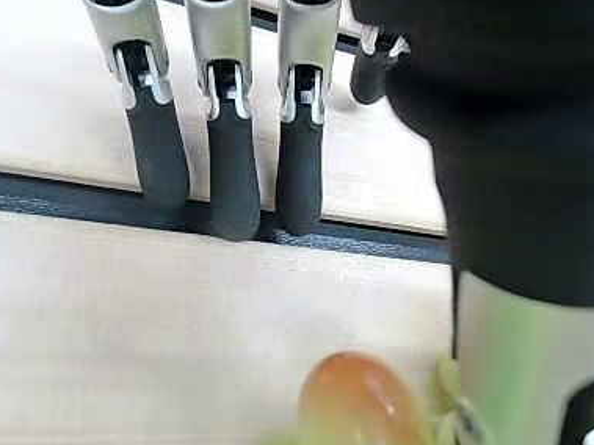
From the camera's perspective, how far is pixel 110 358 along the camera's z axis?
133 millimetres

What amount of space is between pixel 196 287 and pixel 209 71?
64mm

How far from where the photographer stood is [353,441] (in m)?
0.103

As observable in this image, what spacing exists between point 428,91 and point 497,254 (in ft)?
0.080

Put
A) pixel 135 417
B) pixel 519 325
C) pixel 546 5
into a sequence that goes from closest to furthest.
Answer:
pixel 546 5 < pixel 519 325 < pixel 135 417

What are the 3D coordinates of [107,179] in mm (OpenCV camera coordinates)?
(-59, -13, 153)

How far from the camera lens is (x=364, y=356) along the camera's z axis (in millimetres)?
118

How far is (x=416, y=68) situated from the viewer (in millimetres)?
64

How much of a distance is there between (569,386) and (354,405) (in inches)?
1.83

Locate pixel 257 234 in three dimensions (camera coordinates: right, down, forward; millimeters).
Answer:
(-14, 4, 169)

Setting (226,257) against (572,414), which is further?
(226,257)

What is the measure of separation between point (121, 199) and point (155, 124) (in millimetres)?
27

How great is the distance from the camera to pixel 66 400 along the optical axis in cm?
12.4

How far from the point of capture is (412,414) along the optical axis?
0.109 meters

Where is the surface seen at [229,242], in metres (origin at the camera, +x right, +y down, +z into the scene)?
(-0.022, 0.007, 0.160)

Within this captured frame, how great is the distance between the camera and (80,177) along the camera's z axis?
0.151 meters

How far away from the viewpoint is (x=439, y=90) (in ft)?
0.202

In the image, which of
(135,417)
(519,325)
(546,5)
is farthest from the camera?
(135,417)

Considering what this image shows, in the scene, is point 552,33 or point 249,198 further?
point 249,198

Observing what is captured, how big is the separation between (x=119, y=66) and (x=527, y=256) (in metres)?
0.114

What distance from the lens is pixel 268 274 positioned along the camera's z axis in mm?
161

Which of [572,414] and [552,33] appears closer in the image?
[552,33]

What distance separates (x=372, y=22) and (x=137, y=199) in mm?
108
